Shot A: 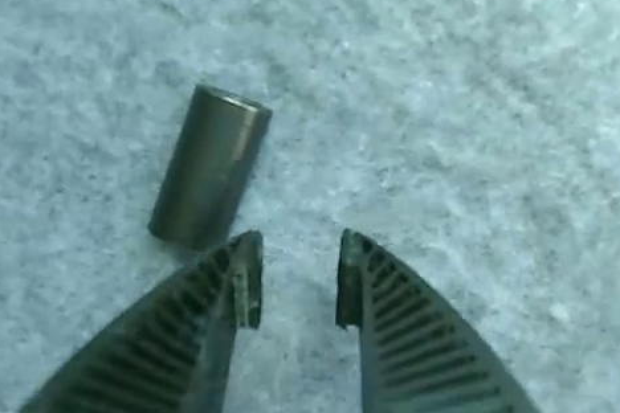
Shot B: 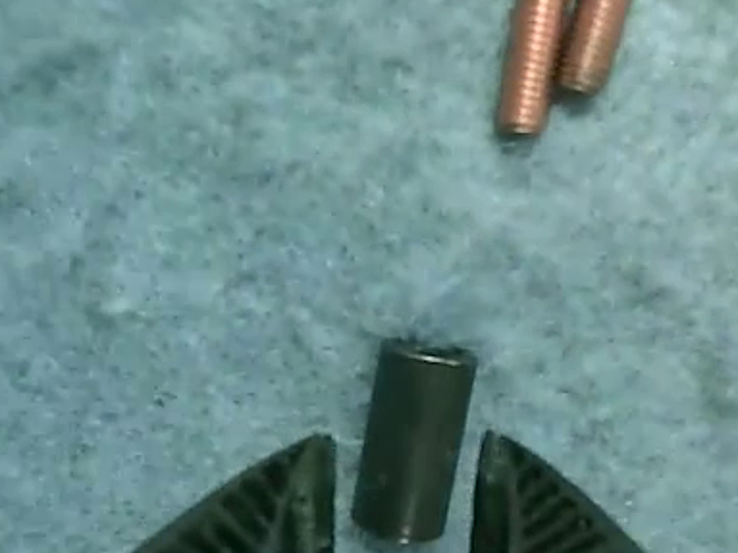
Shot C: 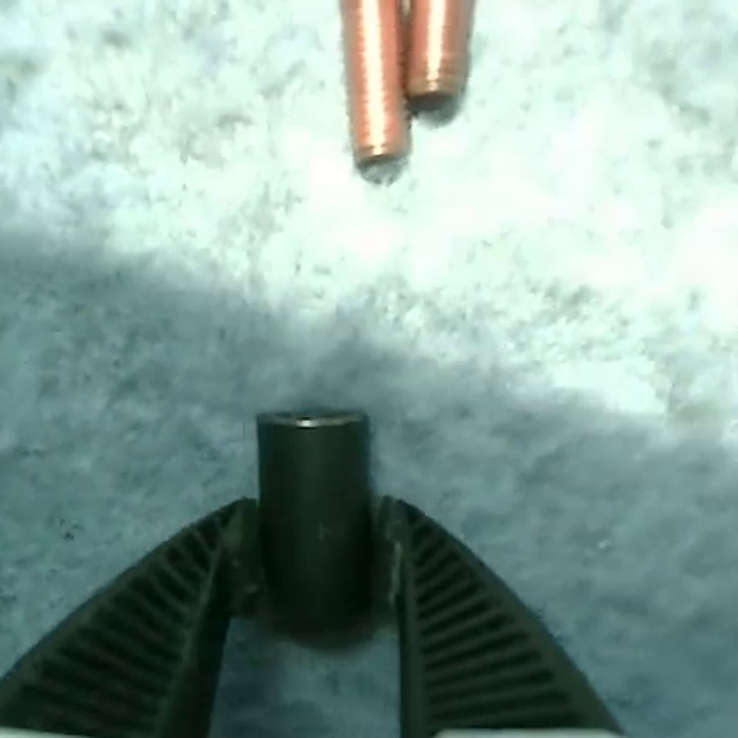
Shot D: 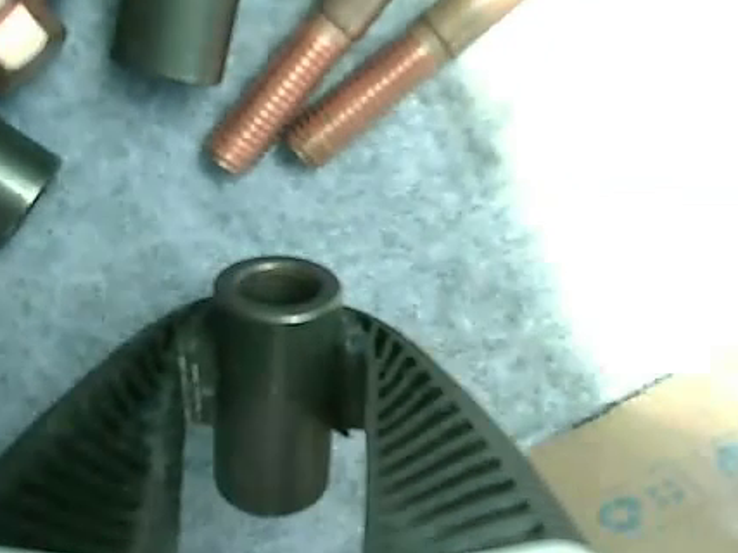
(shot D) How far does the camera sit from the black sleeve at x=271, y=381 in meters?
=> 0.111
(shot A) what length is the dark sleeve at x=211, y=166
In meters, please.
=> 0.035
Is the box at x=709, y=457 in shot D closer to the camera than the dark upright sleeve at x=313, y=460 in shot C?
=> No.
